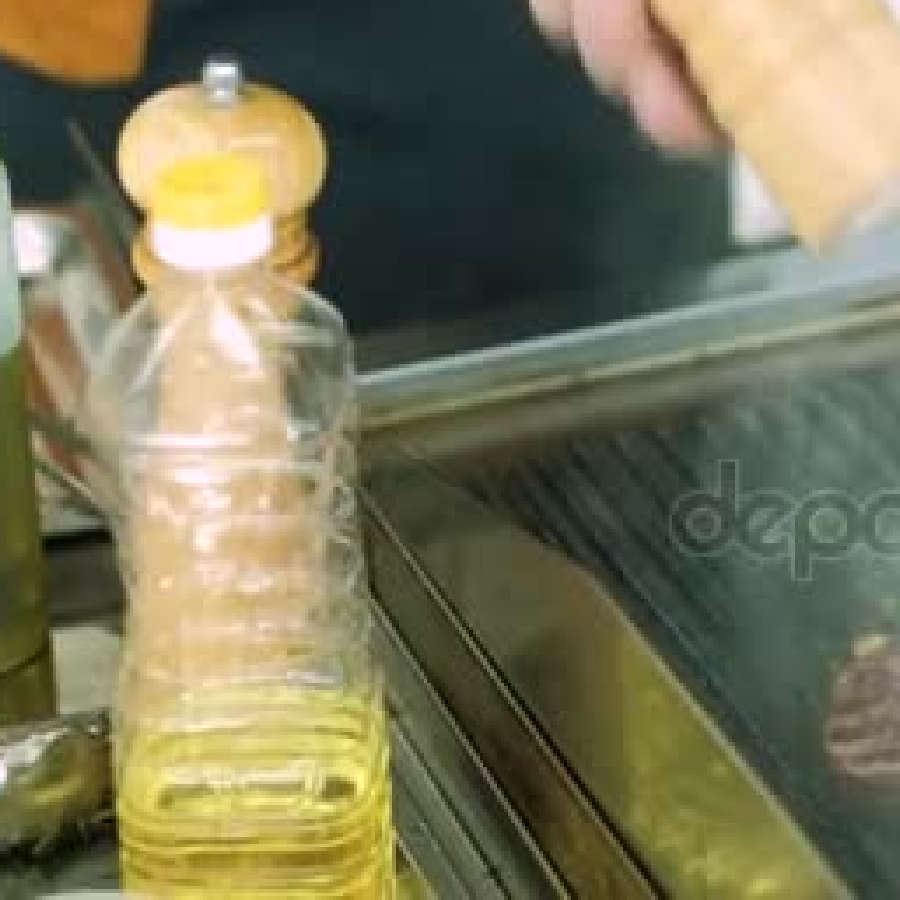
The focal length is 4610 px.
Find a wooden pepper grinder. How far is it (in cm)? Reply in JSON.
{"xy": [232, 131], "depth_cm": 145.4}
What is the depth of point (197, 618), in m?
1.352
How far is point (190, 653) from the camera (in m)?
1.351
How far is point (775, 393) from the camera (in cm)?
165.8
